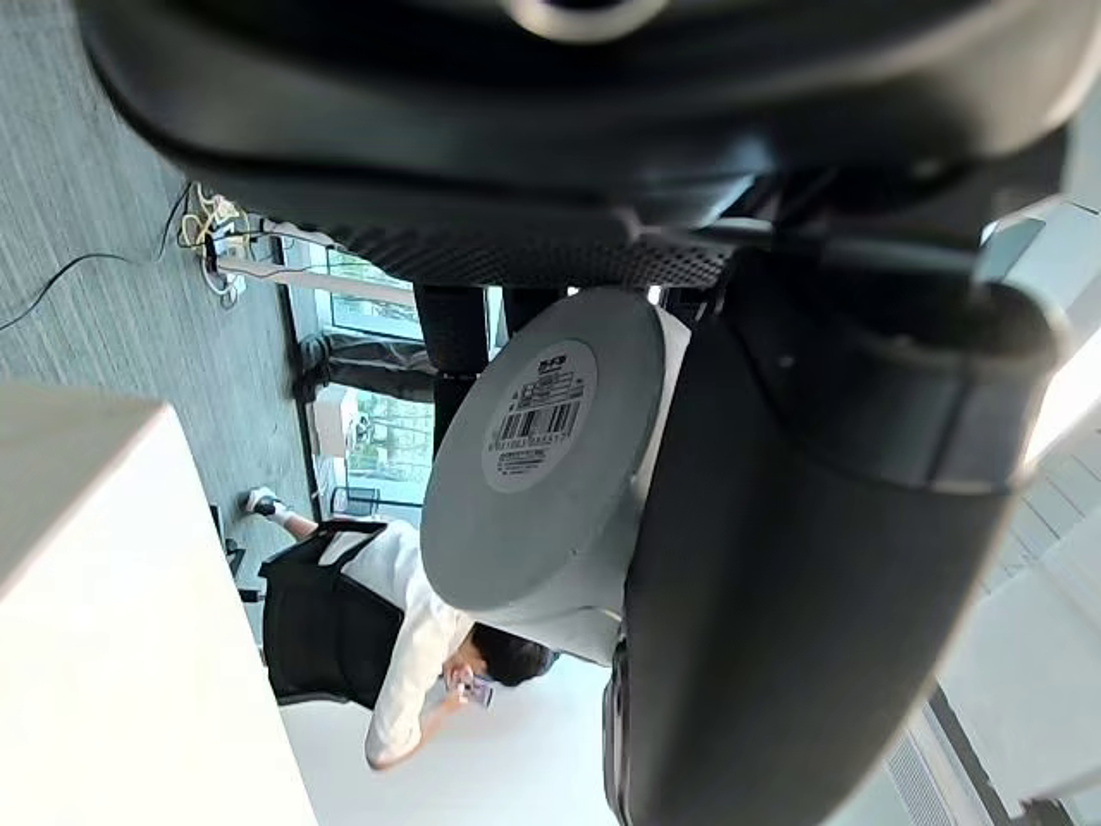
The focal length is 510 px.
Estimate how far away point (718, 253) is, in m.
0.085
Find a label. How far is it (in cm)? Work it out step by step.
Position in the image: (537, 422)
Edges: (498, 491), (581, 342)
Size in pixels = √((581 − 498)² + (491 − 342)²) = 171 px
True size ≈ 3.2 cm
Distance = focal length × true size ÷ size in pixels = 510 × 3.2 ÷ 171 = 9.5 cm
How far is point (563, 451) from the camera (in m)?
0.086
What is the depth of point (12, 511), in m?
0.134
